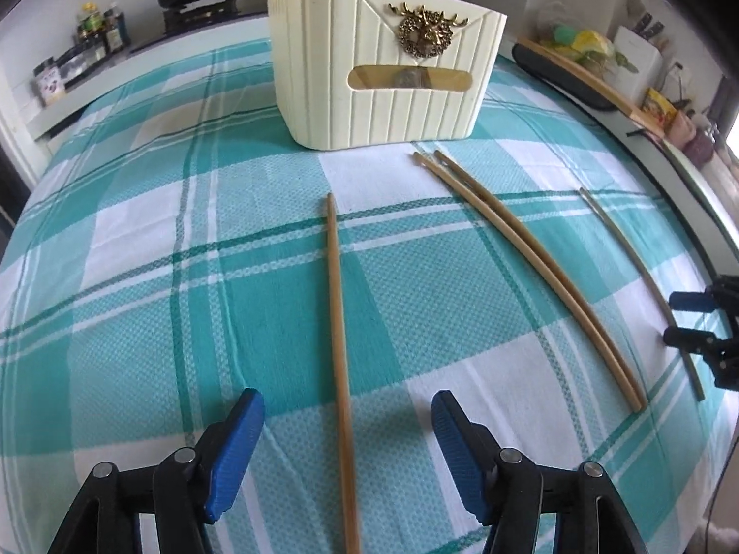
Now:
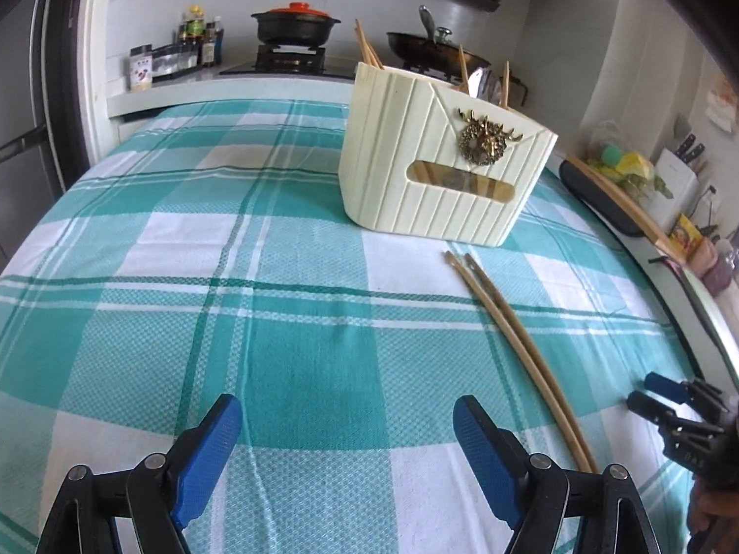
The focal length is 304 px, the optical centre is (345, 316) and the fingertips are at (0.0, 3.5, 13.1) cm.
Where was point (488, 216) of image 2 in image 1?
[449, 108]
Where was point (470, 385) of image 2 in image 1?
[474, 290]
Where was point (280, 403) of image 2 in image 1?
[277, 363]
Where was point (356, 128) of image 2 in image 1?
[281, 51]
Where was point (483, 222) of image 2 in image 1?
[445, 115]
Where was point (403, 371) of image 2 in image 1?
[398, 291]
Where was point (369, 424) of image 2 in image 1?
[377, 359]
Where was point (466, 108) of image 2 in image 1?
[397, 2]
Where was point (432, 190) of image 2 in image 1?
[381, 93]
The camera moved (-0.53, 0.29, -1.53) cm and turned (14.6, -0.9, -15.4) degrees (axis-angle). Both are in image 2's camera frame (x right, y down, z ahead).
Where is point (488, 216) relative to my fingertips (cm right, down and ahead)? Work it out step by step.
Same point in image 1: (449, 108)
Lens distortion: too large to triangulate
Depth by eye ≈ 22.6 cm
Right of the camera ≈ 12.0 cm
Down from the camera ≈ -8.4 cm
Offset = (right, down, depth) − fingertips = (12.0, -8.4, 22.6) − (0.0, 3.5, 13.1) = (12.0, -11.9, 9.5) cm
Would closing now pinch that exact spot? no
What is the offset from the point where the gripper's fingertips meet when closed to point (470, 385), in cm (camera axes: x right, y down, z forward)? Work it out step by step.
Same point in image 1: (474, 290)
Lens distortion: too large to triangulate
Depth by eye ≈ 15.8 cm
Right of the camera ≈ 7.0 cm
Down from the camera ≈ 3.9 cm
Offset = (right, down, depth) − fingertips = (7.0, 3.9, 15.8) − (0.0, 3.5, 13.1) = (7.0, 0.4, 2.7) cm
Would closing now pinch that exact spot? no
